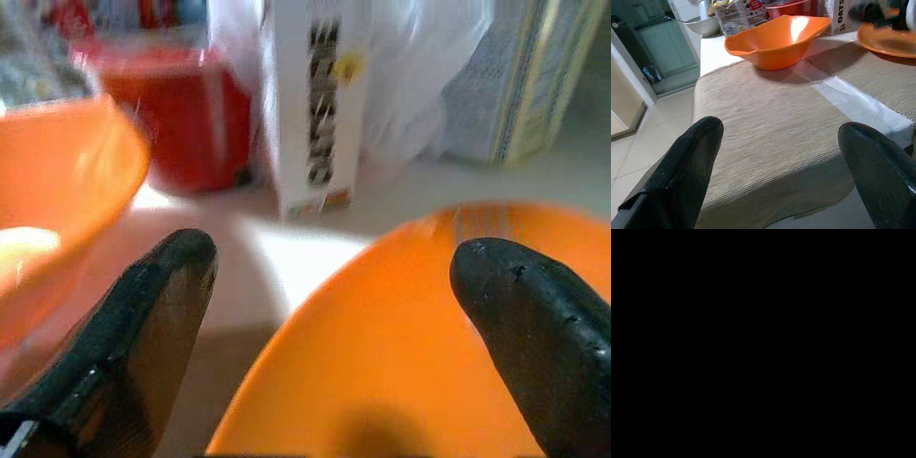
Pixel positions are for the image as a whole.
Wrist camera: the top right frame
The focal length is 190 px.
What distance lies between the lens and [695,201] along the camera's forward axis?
2.79 inches

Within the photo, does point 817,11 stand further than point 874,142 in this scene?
Yes

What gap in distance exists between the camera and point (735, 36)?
408 mm

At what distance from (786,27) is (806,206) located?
36.7cm

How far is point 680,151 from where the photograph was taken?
0.07 metres

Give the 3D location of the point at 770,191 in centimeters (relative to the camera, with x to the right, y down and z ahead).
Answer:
(0.5, 7.3, 18.3)

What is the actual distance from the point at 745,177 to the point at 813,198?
8.5cm

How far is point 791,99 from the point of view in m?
0.27

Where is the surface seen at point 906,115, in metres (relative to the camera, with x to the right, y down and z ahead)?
(0.149, 0.002, 0.201)

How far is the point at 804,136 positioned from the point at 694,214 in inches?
6.15

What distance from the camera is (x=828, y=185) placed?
0.20 meters

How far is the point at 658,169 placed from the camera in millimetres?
62

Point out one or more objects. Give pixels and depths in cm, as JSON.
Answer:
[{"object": "bench", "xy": [768, 143], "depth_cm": 21.5}]

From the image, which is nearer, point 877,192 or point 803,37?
point 877,192

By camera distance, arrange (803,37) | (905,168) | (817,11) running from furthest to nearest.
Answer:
(817,11) → (803,37) → (905,168)

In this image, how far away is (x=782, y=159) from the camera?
19.4 cm

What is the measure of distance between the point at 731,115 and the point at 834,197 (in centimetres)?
16.8

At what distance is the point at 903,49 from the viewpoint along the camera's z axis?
0.31m
